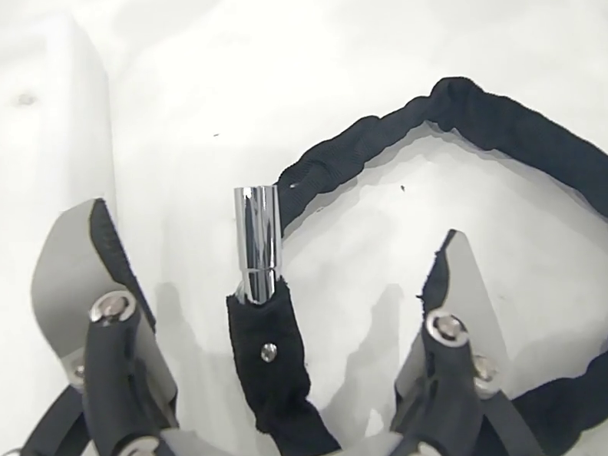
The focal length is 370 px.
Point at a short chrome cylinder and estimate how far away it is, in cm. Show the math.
Position in the image: (257, 227)
Opposite edges: (257, 186), (259, 304)
Size in pixels = √((259 − 257)² + (304 − 186)²) = 118 px
Real size ≈ 4.1 cm
Depth = focal length × real size ÷ size in pixels = 370 × 4.1 ÷ 118 = 12.9 cm
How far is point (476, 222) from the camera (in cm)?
19.1
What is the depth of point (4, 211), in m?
0.168
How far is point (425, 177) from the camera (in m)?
0.204
